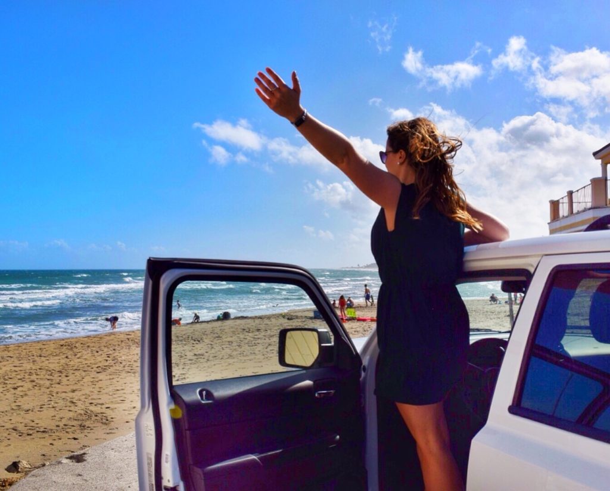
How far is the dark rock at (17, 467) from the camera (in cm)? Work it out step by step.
Endpoints: (5, 468), (32, 467)
Actual size ≈ 29.6 cm
Size in pixels = √((32 − 5)² + (468 − 467)²) = 27 px
Focal length ≈ 580 px
Depth = focal length × actual size / size in pixels = 580 × 29.6 / 27 = 635.9 cm
